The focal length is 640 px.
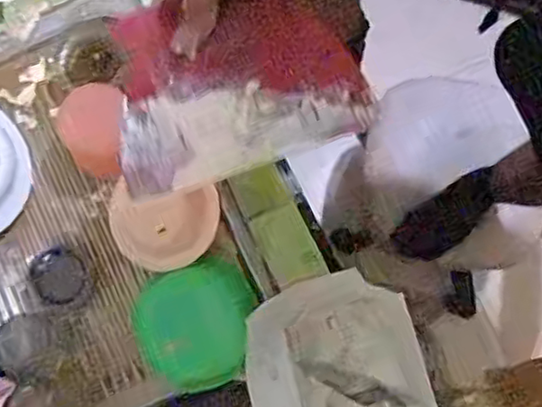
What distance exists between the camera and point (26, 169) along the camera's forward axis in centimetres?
80.3

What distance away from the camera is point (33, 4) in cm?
86.9

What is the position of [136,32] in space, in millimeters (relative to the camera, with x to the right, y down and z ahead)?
(-185, -236, 860)

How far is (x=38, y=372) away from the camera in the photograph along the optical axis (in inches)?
29.44

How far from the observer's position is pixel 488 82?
1314 millimetres

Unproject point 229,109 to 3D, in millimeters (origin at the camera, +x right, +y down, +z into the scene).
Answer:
(-27, -62, 419)

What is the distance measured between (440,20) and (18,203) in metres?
0.90

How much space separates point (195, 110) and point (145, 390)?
0.48 metres

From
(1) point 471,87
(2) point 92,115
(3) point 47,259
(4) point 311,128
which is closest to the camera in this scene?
(4) point 311,128

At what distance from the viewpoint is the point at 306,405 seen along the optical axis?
755 millimetres

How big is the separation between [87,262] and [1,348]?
146mm

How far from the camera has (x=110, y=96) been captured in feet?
2.37

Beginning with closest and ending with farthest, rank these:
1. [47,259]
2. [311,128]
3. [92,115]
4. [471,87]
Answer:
[311,128]
[92,115]
[47,259]
[471,87]

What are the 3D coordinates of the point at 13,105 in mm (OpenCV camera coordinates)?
(-355, -135, 853)

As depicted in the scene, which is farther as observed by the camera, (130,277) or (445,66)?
(445,66)

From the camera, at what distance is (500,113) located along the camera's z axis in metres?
1.32

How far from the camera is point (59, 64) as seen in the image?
85.1 centimetres

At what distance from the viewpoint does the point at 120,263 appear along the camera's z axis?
32.70 inches

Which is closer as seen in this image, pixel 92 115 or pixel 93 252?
pixel 92 115

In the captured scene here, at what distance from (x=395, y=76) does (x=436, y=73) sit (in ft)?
0.26

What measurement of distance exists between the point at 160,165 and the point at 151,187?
1.6 centimetres

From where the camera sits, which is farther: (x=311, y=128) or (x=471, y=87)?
(x=471, y=87)

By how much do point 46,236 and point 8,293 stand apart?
8.7 centimetres
